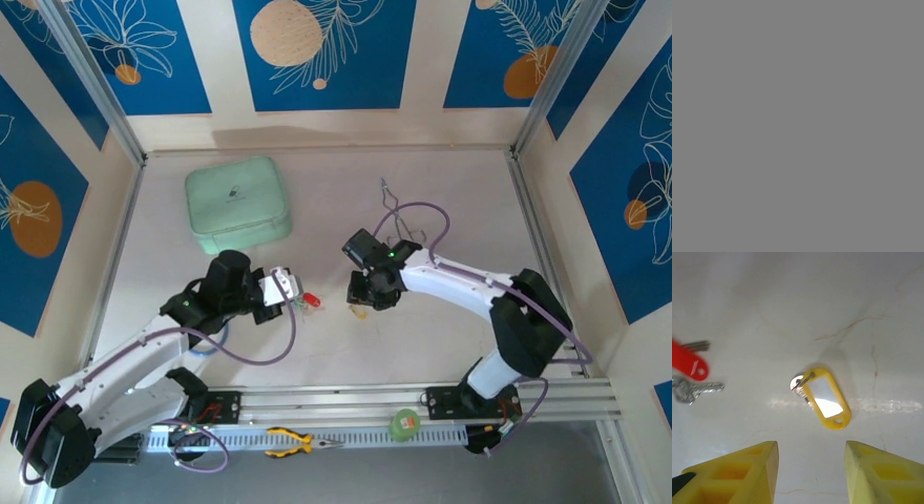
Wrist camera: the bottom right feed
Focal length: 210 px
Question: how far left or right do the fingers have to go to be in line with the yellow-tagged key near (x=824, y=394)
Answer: Right 0.9 centimeters

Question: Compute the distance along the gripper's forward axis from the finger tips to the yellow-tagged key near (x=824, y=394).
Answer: 5.5 centimeters

